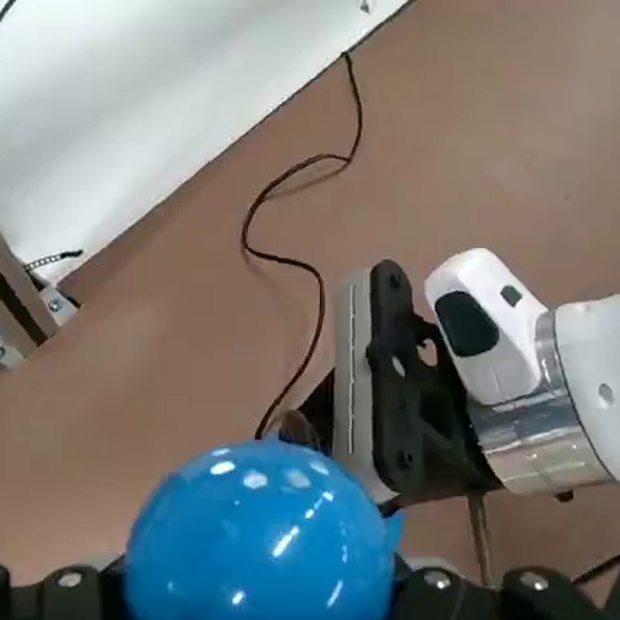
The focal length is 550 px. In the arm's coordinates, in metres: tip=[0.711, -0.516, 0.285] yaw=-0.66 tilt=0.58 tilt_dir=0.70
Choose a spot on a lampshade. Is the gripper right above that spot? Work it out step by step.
Lampshade: pixel (259, 551)
Spot straight below the gripper: (273, 523)
Gap right in the picture ≈ -0.006 m
Gap up in the picture ≈ -0.012 m
Picture right, in the arm's axes = (cos(yaw), sin(yaw)) = (cos(-0.66), sin(-0.66)) = (0.790, -0.613)
Picture up, in the arm's axes = (-sin(yaw), cos(yaw)) = (0.613, 0.790)
Move = gap right × picture right + gap up × picture up = -0.006 × (0.790, -0.613) + (-0.012) × (0.613, 0.790) = (-0.012, -0.006) m
New position = tip + move = (0.711, -0.516) + (-0.012, -0.006) = (0.699, -0.522) m
Length of the move = √((-0.012)² + (-0.006)²) = 0.013 m
Lined up (within 0.02 m)? 0.013 < 0.02, so yes
